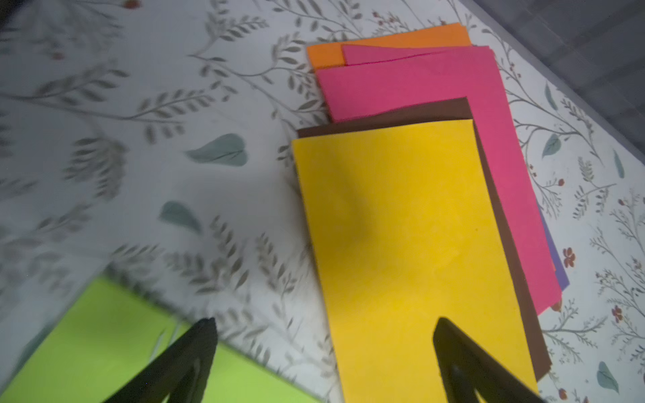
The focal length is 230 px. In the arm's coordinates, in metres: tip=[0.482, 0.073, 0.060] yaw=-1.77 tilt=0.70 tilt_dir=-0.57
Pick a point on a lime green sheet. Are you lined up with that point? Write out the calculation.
Lime green sheet: pixel (113, 332)
Where the gripper would land if lowered straight down: (302, 305)
Offset right in the picture: about -0.091 m
Offset up in the picture: about -0.005 m
Picture right, in the arm's axes = (cos(yaw), sin(yaw)) = (cos(-1.77), sin(-1.77)) = (-0.198, -0.980)
Picture up, in the arm's axes = (-sin(yaw), cos(yaw)) = (0.980, -0.198)
Move = offset right * picture right + offset up * picture up = -0.091 * (-0.198, -0.980) + (-0.005) * (0.980, -0.198) = (0.013, 0.090) m
Target = tip + move = (0.482, 0.073) + (0.013, 0.090) = (0.495, 0.163) m
Distance to move = sqrt(0.013^2 + 0.090^2) = 0.091 m
Lined up (within 0.02 m)? 0.091 >= 0.02, so no
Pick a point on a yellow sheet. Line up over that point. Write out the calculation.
Yellow sheet: pixel (411, 259)
Where the gripper would land if lowered straight down: (302, 305)
Offset right in the picture: about 0.073 m
Offset up in the picture: about 0.024 m
Picture right, in the arm's axes = (cos(yaw), sin(yaw)) = (cos(-1.77), sin(-1.77)) = (-0.198, -0.980)
Picture up, in the arm's axes = (-sin(yaw), cos(yaw)) = (0.980, -0.198)
Move = offset right * picture right + offset up * picture up = 0.073 * (-0.198, -0.980) + 0.024 * (0.980, -0.198) = (0.009, -0.076) m
Target = tip + move = (0.482, 0.073) + (0.009, -0.076) = (0.491, -0.003) m
Distance to move = sqrt(0.009^2 + (-0.076)^2) = 0.077 m
Already lined up (within 0.02 m)? 0.077 >= 0.02, so no
